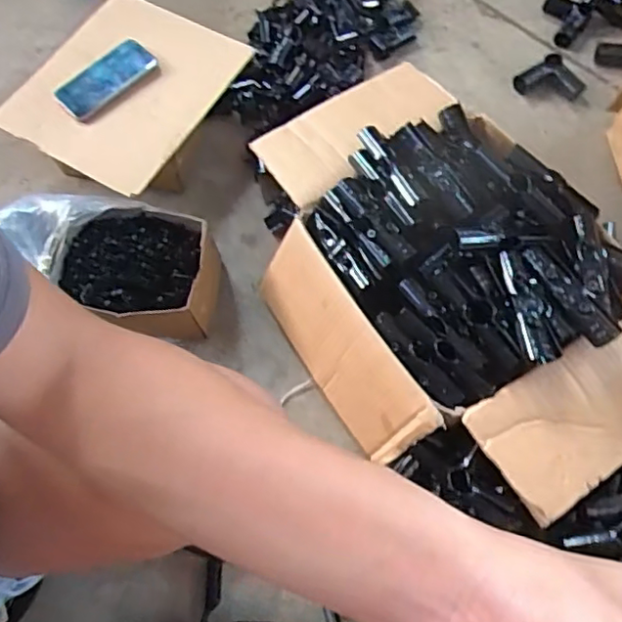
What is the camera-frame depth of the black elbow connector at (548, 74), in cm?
97.0
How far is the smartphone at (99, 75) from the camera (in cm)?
89.1
